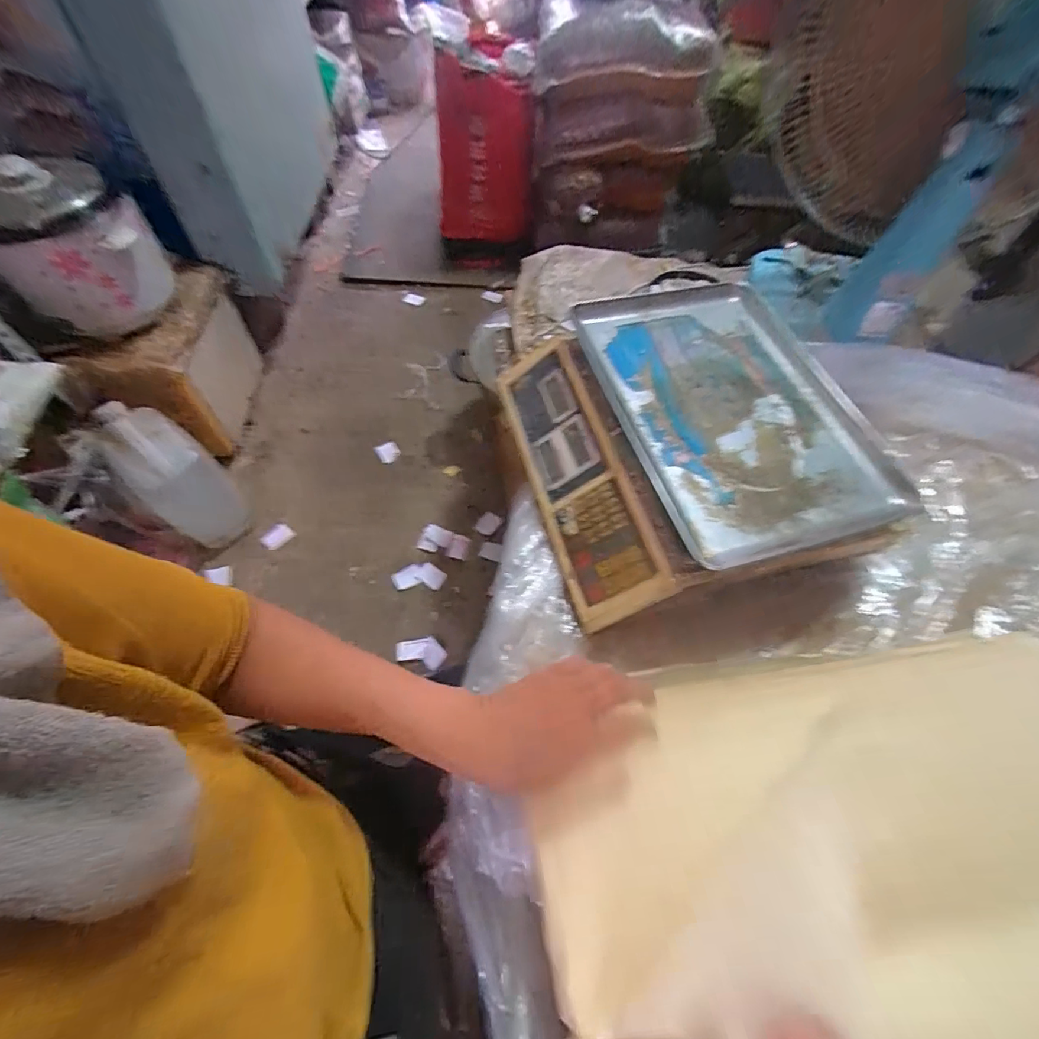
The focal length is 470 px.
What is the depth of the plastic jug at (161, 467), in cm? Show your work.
Endpoints: (98, 407), (234, 543)
True span ≈ 34.7 cm
Span in the image = √((234 - 98)² + (543 - 407)²) = 192 px
Depth = focal length · true span / span in the image = 470 · 34.7 / 192 = 84.9 cm
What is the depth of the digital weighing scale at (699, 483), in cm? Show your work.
Endpoints: (543, 529), (875, 432)
True span ≈ 37.5 cm
Span in the image = √((875 - 543)² + (529 - 432)²) = 346 px
Depth = focal length · true span / span in the image = 470 · 37.5 / 346 = 50.9 cm
